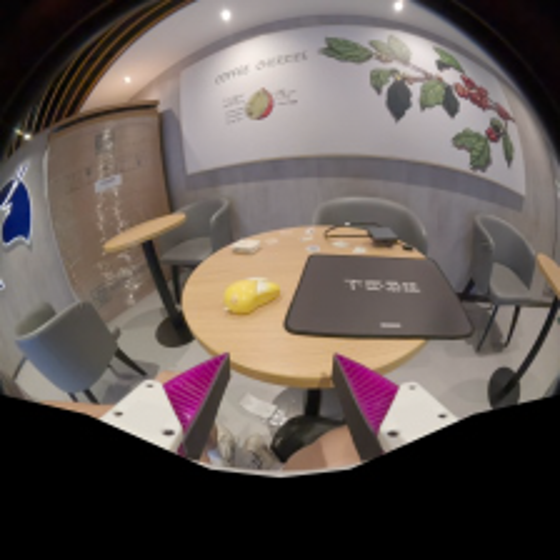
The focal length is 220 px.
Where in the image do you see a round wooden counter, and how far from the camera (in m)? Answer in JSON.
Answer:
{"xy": [326, 346], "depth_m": 0.257}

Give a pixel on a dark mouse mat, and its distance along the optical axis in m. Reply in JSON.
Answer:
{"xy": [376, 303], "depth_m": 0.311}

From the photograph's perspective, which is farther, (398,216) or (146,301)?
(146,301)

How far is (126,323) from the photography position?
1596 millimetres

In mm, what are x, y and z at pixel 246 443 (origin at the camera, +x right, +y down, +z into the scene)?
(-133, 642, 664)

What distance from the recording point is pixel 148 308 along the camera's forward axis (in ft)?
5.852

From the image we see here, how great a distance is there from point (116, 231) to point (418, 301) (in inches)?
84.45

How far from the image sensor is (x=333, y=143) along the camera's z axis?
119.9cm

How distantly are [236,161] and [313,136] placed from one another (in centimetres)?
64.7

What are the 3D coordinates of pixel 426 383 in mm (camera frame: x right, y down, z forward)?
(752, 539, 837)

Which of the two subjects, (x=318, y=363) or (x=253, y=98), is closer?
(x=318, y=363)

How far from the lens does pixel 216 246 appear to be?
1.545 m

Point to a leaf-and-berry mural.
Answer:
[426, 93]

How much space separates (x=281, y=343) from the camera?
0.269 metres

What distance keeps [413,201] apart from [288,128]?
3.224 feet

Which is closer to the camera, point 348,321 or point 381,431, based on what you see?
point 381,431

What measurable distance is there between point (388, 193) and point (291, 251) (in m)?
1.126

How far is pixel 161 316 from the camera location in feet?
5.479

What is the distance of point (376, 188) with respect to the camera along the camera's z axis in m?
1.277

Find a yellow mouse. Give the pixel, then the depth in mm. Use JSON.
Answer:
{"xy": [248, 293], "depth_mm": 330}

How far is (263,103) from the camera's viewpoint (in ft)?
3.885
